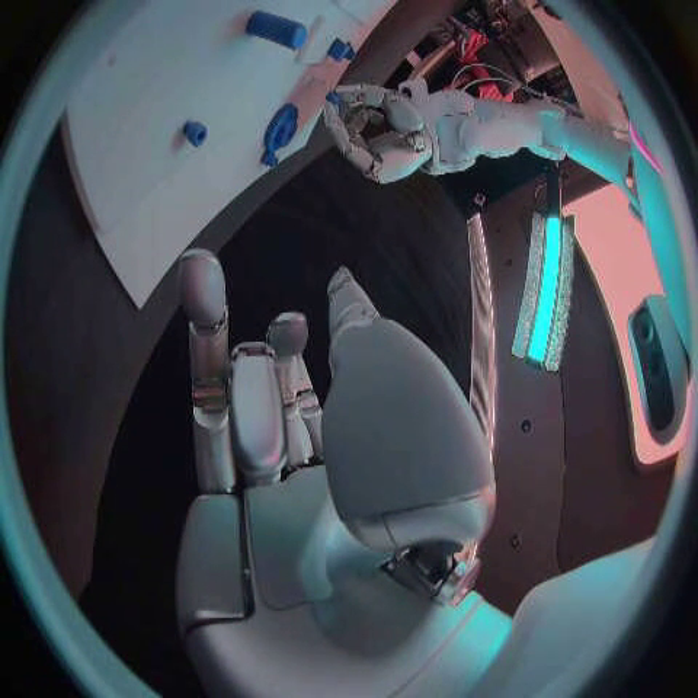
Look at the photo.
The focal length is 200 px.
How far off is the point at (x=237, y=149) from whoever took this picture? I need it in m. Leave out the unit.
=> 0.16
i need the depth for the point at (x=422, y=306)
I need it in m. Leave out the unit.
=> 1.26
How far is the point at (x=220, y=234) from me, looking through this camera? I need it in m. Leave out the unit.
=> 0.28
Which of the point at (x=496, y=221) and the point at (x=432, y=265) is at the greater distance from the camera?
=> point at (x=496, y=221)
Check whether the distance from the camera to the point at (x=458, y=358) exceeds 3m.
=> nope
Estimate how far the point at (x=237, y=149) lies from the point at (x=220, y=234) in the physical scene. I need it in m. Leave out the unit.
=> 0.16
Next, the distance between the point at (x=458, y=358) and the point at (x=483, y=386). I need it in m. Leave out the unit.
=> 0.35
